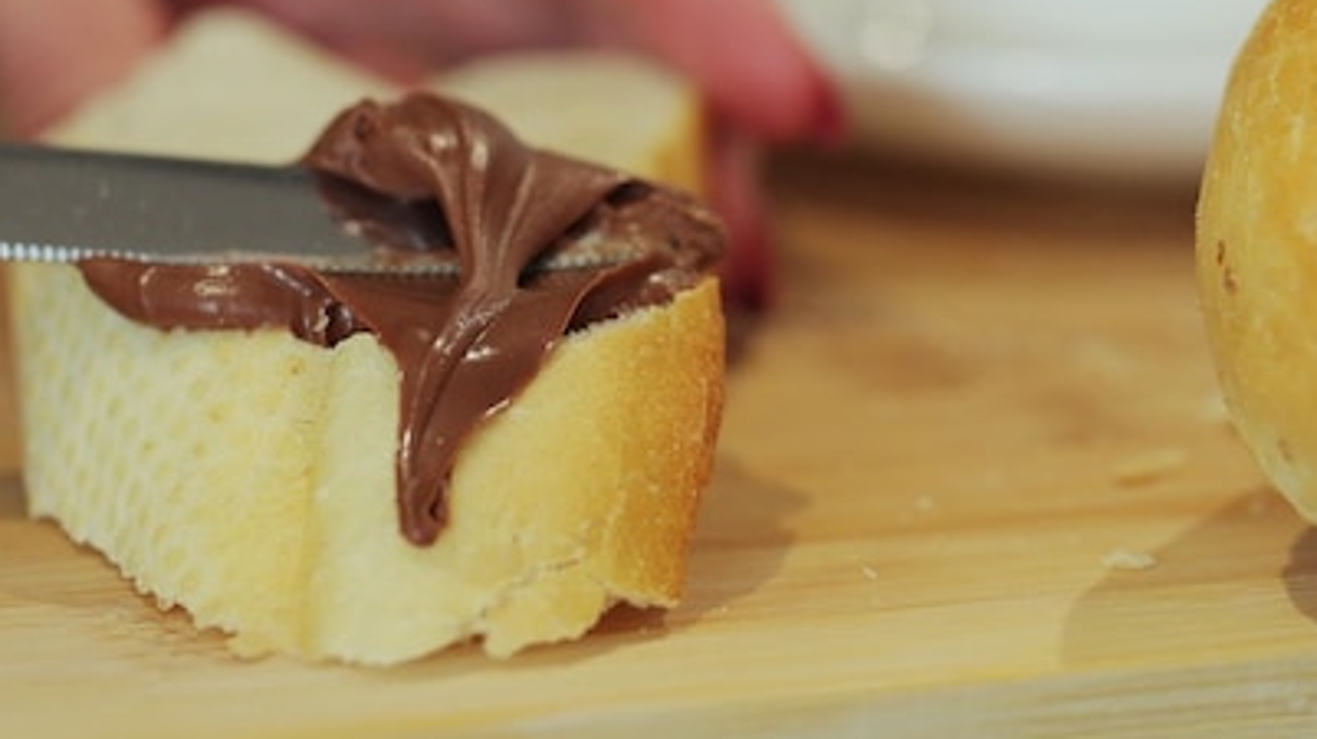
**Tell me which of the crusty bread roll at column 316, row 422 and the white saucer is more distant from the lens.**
the white saucer

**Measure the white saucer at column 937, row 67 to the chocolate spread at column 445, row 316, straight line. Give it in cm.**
13.8 centimeters

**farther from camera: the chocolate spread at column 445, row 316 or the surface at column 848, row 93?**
the surface at column 848, row 93

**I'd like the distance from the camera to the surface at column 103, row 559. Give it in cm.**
39.8 centimeters

